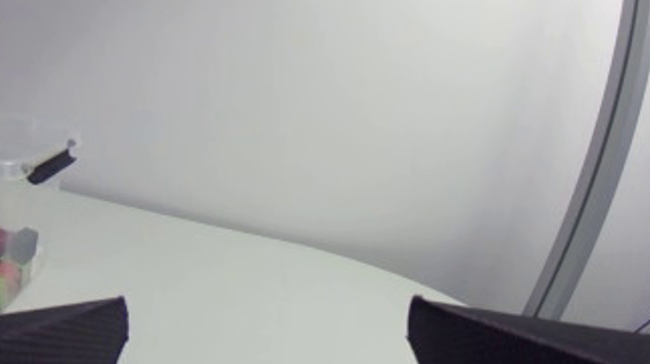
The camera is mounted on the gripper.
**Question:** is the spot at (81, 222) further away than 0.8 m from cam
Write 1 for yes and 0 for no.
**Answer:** 0

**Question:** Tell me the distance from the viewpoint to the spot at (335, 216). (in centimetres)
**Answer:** 84.5 cm, roughly.

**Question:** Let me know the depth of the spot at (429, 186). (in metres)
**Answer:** The spot at (429, 186) sits about 0.857 m away.

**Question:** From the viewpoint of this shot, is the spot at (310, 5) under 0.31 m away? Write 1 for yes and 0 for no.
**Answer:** 0

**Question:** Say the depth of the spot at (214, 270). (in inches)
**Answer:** Roughly 25.1 in from the viewpoint.

